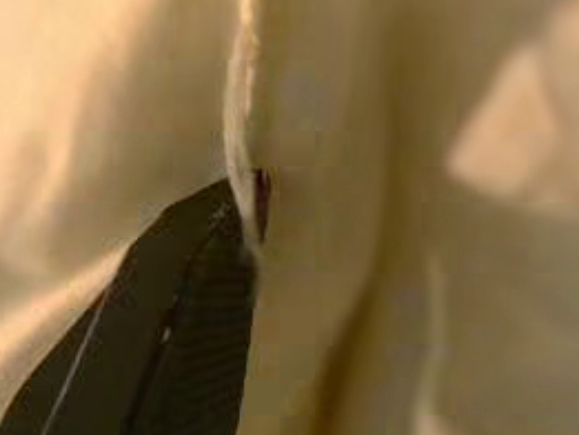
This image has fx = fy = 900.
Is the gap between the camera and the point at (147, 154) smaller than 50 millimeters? nope
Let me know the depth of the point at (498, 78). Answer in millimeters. 111 millimeters
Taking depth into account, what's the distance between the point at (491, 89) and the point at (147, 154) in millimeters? 42 millimeters
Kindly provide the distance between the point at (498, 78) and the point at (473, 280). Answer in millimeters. 25 millimeters
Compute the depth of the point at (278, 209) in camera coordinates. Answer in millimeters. 103 millimeters
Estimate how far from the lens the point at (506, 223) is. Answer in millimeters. 111 millimeters
